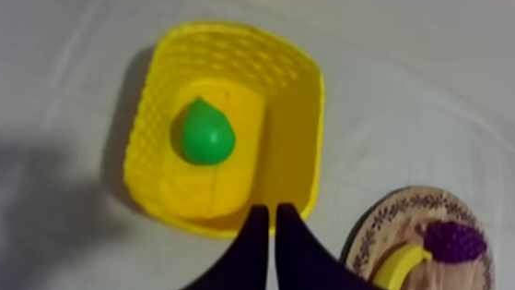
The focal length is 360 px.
Input: Before I do anything, I need to know how wide the pear is. Answer in cm. Round it.
Output: 6 centimeters
